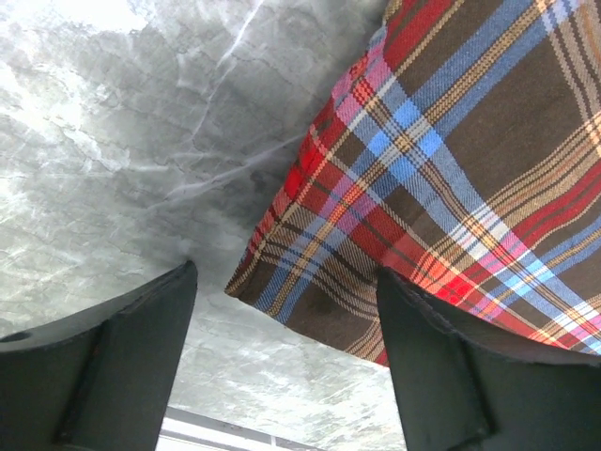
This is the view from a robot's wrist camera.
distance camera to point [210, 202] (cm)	13
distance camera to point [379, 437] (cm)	28
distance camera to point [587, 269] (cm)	19
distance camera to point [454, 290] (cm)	18
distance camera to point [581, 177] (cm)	15
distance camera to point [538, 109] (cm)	13
